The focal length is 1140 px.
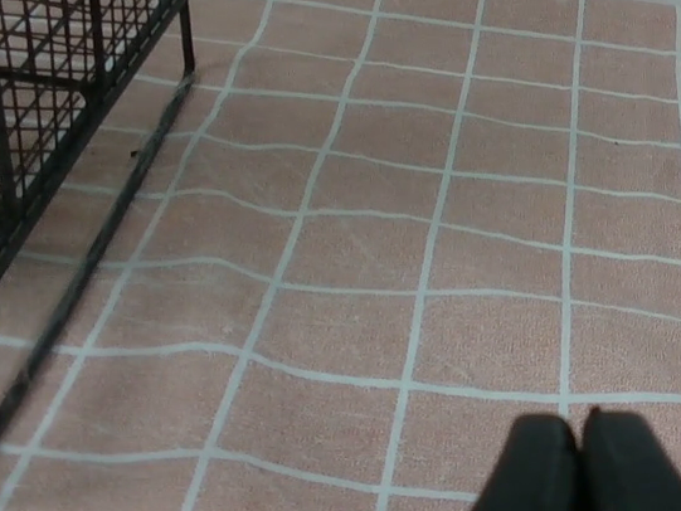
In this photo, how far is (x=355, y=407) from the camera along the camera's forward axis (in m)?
0.345

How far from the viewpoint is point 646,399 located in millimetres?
349

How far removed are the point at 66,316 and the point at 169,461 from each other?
0.070m

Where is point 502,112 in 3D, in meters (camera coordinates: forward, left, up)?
(0.480, -0.068, 0.061)

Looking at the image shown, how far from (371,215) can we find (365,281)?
0.037 metres

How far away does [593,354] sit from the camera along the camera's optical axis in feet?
1.194

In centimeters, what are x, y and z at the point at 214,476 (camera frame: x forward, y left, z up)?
(32.5, 3.3, -6.0)

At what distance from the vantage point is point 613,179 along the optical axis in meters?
0.443

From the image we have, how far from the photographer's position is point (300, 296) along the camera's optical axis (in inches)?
15.14

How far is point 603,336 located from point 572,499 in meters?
0.284

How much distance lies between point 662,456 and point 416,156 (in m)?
0.355

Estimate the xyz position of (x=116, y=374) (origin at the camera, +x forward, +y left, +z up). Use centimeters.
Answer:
(35.5, 6.4, -3.5)

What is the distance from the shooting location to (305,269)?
0.394 metres

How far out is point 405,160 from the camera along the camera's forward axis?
45.0 cm

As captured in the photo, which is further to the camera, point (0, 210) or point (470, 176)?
point (470, 176)

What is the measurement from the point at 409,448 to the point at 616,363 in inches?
3.01

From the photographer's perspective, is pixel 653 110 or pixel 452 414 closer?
pixel 452 414

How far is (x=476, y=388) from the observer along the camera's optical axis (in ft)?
1.152

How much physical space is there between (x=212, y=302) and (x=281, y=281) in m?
0.024

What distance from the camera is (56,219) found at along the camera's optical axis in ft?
1.356

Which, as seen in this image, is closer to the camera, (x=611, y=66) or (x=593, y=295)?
(x=593, y=295)
